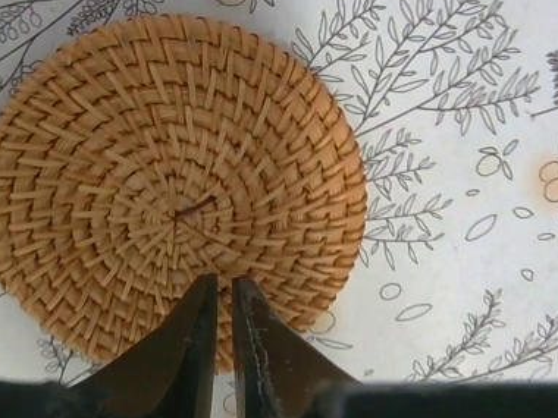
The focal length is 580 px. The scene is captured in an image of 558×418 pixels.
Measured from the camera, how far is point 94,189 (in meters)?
0.139

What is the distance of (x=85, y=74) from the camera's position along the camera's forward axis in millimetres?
129

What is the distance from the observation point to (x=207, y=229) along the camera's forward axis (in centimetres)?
14.8

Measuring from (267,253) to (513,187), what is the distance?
7.4cm

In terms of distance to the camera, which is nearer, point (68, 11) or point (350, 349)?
point (68, 11)

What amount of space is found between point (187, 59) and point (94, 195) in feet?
0.134

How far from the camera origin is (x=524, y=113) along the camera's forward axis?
162 millimetres

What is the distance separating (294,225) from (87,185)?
5.4 cm

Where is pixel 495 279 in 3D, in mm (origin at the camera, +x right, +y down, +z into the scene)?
(65, 21, 180)

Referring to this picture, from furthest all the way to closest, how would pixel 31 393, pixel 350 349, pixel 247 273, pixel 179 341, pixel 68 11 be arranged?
pixel 350 349 > pixel 247 273 > pixel 68 11 > pixel 179 341 > pixel 31 393

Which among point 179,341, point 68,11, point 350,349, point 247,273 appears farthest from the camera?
point 350,349

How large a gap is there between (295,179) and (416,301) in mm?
59

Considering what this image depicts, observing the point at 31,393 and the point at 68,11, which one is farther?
the point at 68,11

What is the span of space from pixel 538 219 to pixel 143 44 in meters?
0.123

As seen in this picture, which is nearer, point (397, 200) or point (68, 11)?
point (68, 11)

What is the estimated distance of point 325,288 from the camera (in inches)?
6.27

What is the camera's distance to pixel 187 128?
13.9 cm

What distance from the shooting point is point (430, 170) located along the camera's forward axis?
0.163 metres

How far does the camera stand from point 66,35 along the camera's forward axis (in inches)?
5.16

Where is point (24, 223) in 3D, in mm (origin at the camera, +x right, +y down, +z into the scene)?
(-64, 4, 138)

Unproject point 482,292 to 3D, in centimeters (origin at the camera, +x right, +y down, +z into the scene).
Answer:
(6.2, 2.6, 18.1)

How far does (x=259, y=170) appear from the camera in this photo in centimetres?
14.5

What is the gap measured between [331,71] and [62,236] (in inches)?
3.15
